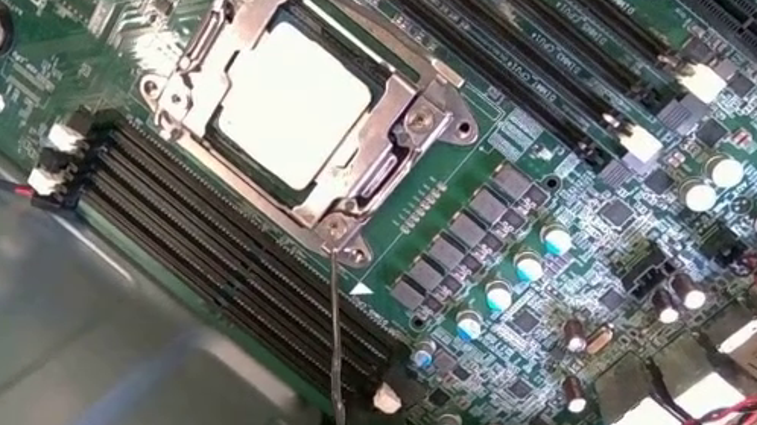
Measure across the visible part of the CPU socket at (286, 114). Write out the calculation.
Physical size ≈ 7.7 cm
Edge pixels: (229, 187), (370, 9)
Size in pixels = √((370 − 229)² + (187 − 9)²) = 227 px
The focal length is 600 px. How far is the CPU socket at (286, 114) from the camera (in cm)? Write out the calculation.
Depth = focal length × physical size / size in pixels = 600 × 7.7 / 227 = 20.4 cm
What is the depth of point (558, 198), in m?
0.19
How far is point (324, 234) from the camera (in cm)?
21.0
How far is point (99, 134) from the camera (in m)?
0.21
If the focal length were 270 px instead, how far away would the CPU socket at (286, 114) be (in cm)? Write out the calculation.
Depth = focal length × physical size / size in pixels = 270 × 7.7 / 227 = 9.2 cm
